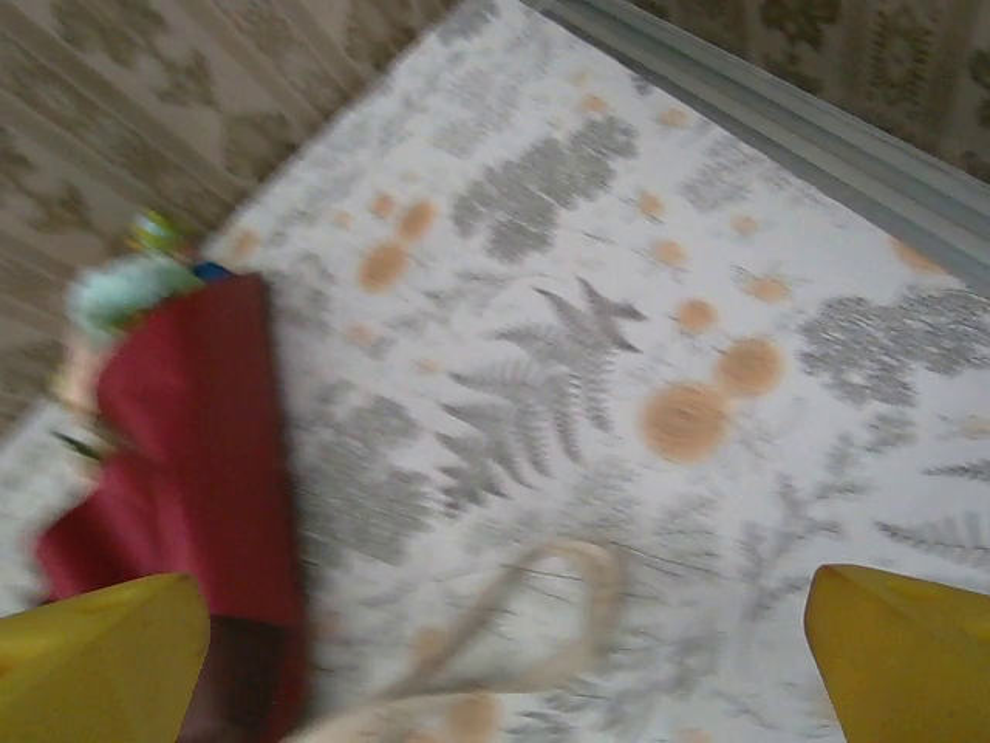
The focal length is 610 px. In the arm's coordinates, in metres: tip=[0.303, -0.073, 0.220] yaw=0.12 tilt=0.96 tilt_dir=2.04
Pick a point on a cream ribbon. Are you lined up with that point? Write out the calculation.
Cream ribbon: at (387, 719)
Spot straight below the gripper: (711, 634)
Offset right in the picture ≈ -0.164 m
Offset up in the picture ≈ -0.036 m
Picture right, in the arm's axes = (cos(yaw), sin(yaw)) = (cos(0.12), sin(0.12)) = (0.993, 0.120)
Picture up, in the arm's axes = (-sin(yaw), cos(yaw)) = (-0.120, 0.993)
Move = offset right × picture right + offset up × picture up = -0.164 × (0.993, 0.120) + (-0.036) × (-0.120, 0.993) = (-0.159, -0.055) m
Goal = tip + move = (0.303, -0.073) + (-0.159, -0.055) = (0.144, -0.128) m
Distance to move = √((-0.159)² + (-0.055)²) = 0.168 m
Lined up (within 0.02 m)? 0.168 ≥ 0.02, so no
